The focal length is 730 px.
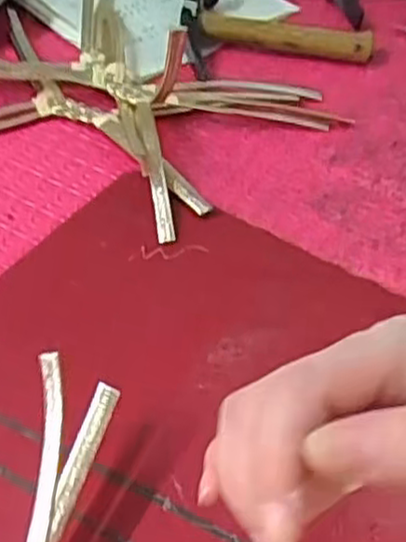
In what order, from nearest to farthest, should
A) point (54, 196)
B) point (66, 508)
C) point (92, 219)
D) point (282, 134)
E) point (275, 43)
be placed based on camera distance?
point (66, 508), point (92, 219), point (54, 196), point (282, 134), point (275, 43)

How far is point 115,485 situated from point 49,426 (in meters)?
0.057

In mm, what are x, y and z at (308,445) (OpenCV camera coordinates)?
(26, 42, 177)

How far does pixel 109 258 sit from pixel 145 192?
56 mm

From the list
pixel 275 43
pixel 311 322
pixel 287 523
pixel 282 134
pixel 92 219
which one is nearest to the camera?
pixel 287 523

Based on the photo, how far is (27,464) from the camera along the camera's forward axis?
32.5 centimetres

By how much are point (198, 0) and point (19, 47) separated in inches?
6.29

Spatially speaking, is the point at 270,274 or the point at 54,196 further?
the point at 54,196

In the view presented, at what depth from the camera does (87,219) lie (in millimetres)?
444

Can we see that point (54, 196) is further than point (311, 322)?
Yes

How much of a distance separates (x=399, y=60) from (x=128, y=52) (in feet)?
0.727

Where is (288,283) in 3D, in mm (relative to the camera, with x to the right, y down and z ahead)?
(48, 8, 419)

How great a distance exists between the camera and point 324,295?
416mm

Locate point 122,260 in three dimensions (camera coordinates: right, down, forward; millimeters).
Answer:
(-47, -6, 427)

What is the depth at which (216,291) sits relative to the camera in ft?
1.351

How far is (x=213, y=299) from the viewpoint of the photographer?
1.338 feet

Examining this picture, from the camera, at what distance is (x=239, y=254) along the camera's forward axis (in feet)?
1.426

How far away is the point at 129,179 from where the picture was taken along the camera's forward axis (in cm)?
47.4

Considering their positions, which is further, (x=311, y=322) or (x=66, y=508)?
(x=311, y=322)

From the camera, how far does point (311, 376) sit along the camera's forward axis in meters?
0.184

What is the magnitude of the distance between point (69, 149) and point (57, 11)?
0.178 m

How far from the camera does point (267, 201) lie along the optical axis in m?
0.503

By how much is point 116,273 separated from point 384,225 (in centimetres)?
18.5
